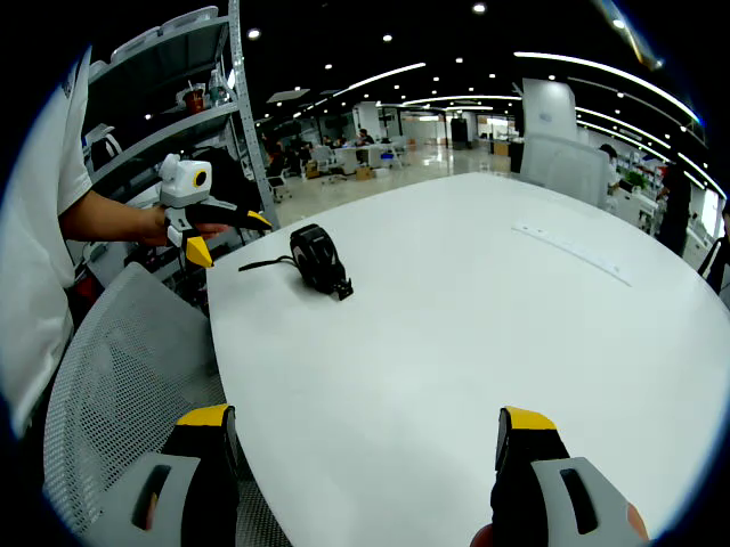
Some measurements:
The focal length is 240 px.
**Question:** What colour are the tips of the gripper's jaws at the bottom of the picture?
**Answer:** The tips of the jaws are yellow.

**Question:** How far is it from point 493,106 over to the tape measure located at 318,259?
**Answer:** Looks like 6.517 m.

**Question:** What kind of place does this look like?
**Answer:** A large open-plan office

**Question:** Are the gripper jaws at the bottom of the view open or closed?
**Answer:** Wide open

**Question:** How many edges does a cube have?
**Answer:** Twelve edges

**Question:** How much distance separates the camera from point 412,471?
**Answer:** It's roughly 0.139 m from the lens.

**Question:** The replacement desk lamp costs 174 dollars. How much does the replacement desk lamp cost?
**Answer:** The replacement desk lamp costs 174 dollars.

